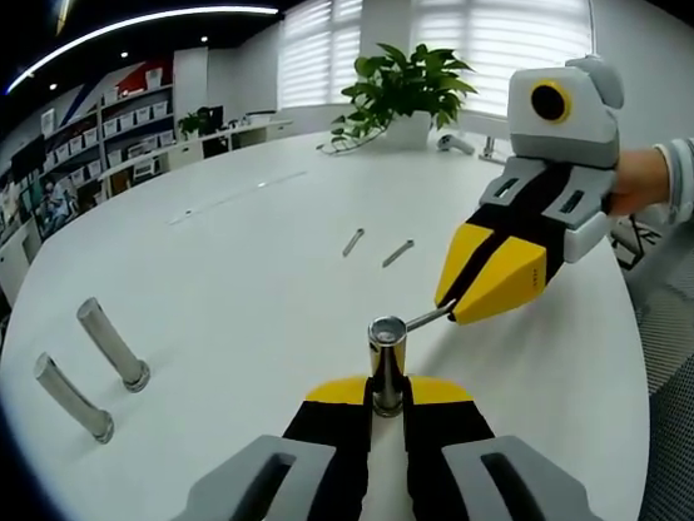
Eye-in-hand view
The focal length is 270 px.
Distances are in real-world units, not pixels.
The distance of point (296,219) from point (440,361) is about 24cm.
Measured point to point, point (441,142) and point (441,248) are 69cm apart.
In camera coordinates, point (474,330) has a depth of 16cm.
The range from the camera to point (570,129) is 10cm.
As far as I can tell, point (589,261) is 22cm from the camera.
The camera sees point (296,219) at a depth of 33cm.
